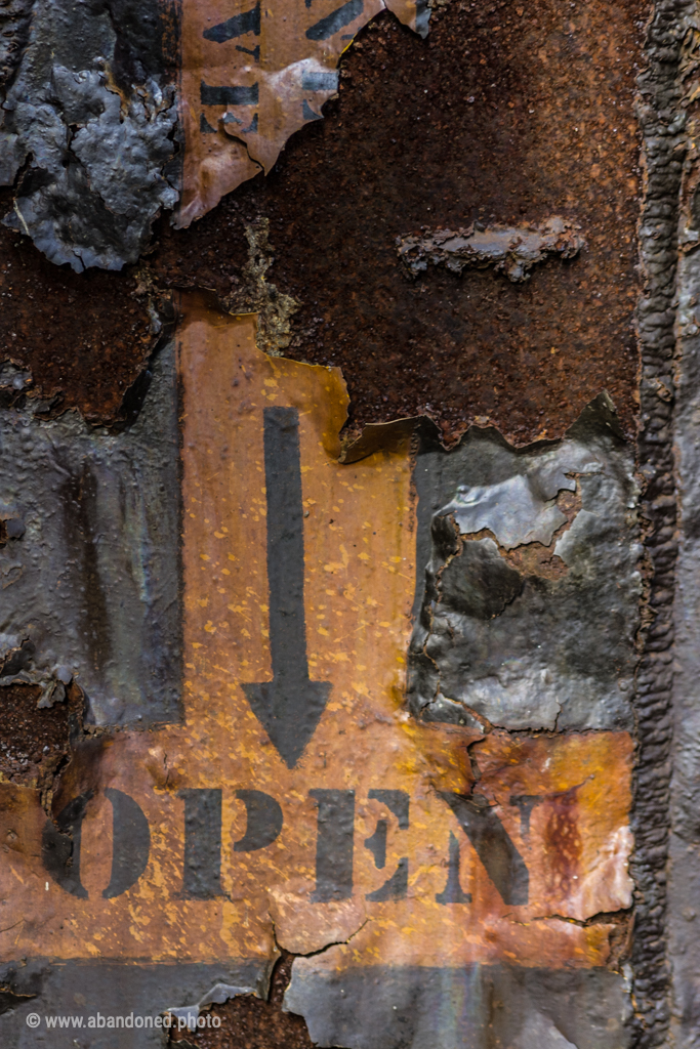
approx. length of the corroded metal ridge at (489, 247) (inches) = 1.7
distance camera to the corroded metal ridge at (489, 247) (inches) = 9.0
